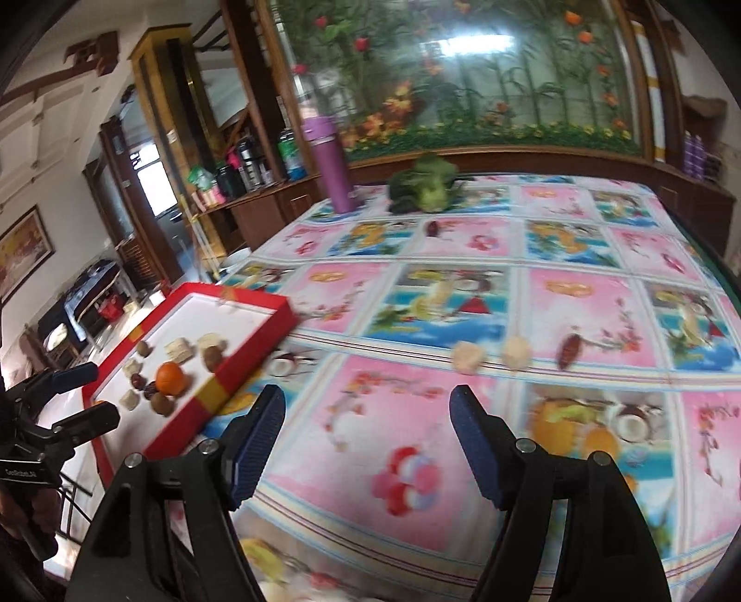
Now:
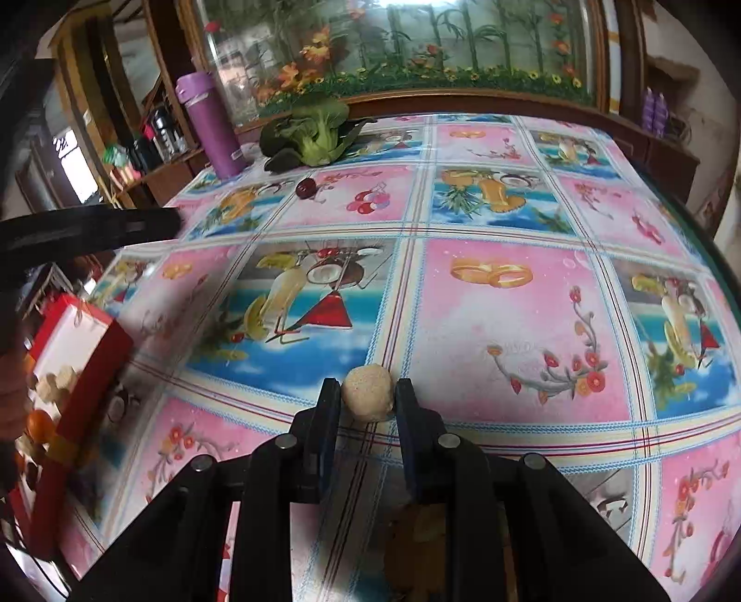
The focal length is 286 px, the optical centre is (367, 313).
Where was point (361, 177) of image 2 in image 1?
[472, 225]
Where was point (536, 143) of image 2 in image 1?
[594, 201]
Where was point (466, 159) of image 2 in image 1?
[544, 215]
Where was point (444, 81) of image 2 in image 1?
[513, 138]
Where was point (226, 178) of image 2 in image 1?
[343, 213]
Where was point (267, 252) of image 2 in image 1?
[415, 269]
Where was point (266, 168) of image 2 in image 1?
[388, 209]
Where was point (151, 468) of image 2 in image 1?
[331, 403]
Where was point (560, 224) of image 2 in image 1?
[610, 261]
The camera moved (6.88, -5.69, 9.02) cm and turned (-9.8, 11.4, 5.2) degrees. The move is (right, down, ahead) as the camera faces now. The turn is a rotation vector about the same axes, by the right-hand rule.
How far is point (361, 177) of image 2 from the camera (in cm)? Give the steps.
In image 1: (472, 225)
Lens distortion: too large to triangulate
Depth ≈ 29.2 cm
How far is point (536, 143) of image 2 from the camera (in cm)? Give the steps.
In image 1: (594, 201)
Lens distortion: too large to triangulate
Depth ≈ 29.8 cm
